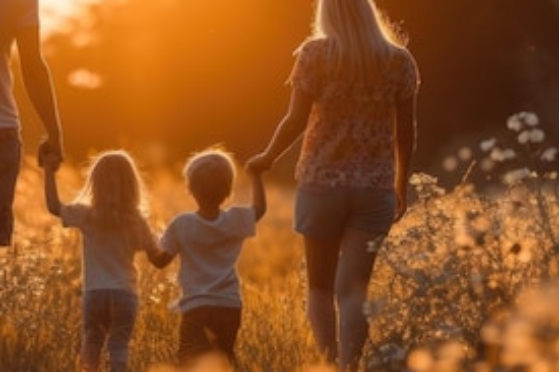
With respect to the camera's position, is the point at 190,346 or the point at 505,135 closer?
the point at 190,346

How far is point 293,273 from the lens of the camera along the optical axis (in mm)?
13200

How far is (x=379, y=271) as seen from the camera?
988 centimetres

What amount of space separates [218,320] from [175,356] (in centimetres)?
90

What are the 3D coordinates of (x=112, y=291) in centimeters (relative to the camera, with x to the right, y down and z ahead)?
(-79, 50, 828)

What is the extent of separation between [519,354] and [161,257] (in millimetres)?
4143

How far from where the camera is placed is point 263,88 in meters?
39.0

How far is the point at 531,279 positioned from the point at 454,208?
65 cm

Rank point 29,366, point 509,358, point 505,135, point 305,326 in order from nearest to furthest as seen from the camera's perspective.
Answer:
point 509,358 < point 29,366 < point 305,326 < point 505,135

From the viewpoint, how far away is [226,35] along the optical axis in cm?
3963

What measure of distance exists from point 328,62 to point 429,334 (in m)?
1.64

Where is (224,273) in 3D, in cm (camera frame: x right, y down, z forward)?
(-26, 41, 821)

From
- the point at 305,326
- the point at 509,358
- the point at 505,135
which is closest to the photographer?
the point at 509,358

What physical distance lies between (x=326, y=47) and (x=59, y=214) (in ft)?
4.99

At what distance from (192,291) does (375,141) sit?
1.18 metres

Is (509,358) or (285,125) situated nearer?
(509,358)

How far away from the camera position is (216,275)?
8.20 m

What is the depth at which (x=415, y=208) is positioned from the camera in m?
8.48

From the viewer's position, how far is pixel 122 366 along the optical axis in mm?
8192

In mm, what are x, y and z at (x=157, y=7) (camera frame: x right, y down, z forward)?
(-2782, -4084, 40001)

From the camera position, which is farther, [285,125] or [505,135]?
[505,135]

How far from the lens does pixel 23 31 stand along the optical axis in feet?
28.2

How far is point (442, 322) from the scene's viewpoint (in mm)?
7527
